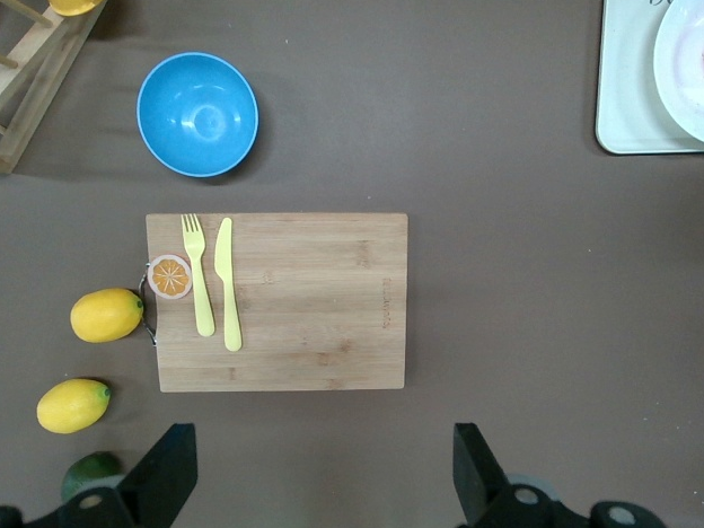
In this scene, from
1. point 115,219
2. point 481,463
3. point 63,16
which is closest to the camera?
point 481,463

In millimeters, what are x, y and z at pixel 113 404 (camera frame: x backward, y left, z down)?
(-595, 328, 193)

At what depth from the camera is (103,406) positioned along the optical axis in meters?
0.560

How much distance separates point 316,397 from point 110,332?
27.6 cm

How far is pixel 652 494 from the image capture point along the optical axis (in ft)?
2.128

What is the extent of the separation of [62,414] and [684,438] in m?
0.857

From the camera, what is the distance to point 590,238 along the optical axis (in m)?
0.585

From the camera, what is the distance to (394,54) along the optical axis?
54.0cm

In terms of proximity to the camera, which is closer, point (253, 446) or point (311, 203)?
point (311, 203)

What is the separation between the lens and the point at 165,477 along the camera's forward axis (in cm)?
12.6

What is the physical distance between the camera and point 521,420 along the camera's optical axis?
2.039 feet

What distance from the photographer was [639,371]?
617mm

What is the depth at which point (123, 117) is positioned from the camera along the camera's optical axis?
1.767 feet

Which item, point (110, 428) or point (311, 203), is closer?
point (311, 203)

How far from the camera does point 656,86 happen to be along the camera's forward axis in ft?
1.824

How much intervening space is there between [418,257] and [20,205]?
0.511 metres

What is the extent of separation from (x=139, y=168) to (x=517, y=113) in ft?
1.588

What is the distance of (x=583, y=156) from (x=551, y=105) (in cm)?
7.9

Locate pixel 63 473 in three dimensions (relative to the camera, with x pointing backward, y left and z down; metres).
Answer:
(-0.608, 0.405, 0.294)

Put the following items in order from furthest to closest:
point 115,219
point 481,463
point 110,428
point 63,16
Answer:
1. point 110,428
2. point 115,219
3. point 63,16
4. point 481,463

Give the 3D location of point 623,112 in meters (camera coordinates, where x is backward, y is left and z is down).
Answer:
(-0.559, -0.350, -0.195)

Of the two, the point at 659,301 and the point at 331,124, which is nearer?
the point at 331,124

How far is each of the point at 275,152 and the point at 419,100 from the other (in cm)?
19.2
